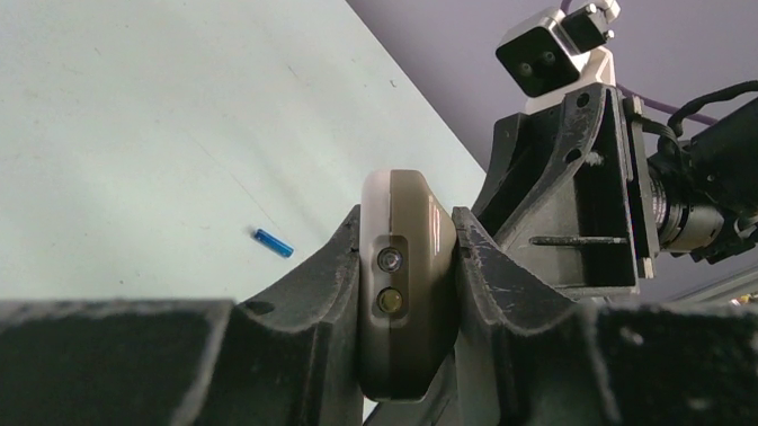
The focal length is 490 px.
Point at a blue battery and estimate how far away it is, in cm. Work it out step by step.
Position in the image: (273, 243)
Edges: (253, 231), (292, 255)
Apparent span = √((292 - 253)² + (255 - 231)²) = 46 px
True span ≈ 4.7 cm
Depth = focal length × true span / apparent span = 490 × 4.7 / 46 = 50.1 cm
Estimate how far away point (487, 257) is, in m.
0.103
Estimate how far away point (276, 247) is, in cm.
50.6
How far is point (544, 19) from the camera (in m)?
0.272
